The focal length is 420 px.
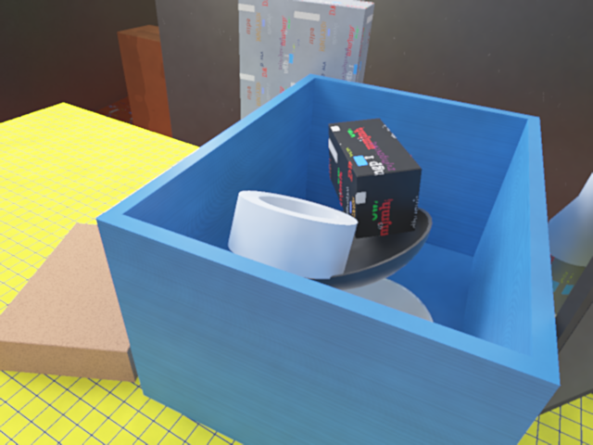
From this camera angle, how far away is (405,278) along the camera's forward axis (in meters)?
0.588

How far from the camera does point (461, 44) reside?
868 millimetres

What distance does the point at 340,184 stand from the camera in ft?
1.546

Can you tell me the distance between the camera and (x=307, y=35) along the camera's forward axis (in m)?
0.577

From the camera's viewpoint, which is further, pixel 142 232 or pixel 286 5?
pixel 286 5

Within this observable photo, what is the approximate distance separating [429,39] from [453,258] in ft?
1.682

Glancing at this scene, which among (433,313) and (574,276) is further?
(433,313)

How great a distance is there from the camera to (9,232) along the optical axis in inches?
24.60

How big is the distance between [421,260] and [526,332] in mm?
377

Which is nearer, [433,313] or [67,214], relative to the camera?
[433,313]

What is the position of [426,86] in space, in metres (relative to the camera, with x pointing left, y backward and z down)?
(-0.289, -0.943, -0.301)

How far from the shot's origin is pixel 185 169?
0.364 meters

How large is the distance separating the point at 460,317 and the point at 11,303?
51.7 centimetres

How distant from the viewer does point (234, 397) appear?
354 millimetres

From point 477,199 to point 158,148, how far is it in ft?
2.001

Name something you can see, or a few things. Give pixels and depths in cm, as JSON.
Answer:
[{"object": "box", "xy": [69, 316], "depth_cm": 44.1}]

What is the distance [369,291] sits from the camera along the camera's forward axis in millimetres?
540

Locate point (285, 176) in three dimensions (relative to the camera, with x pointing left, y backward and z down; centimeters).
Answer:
(1.5, -59.3, -6.4)
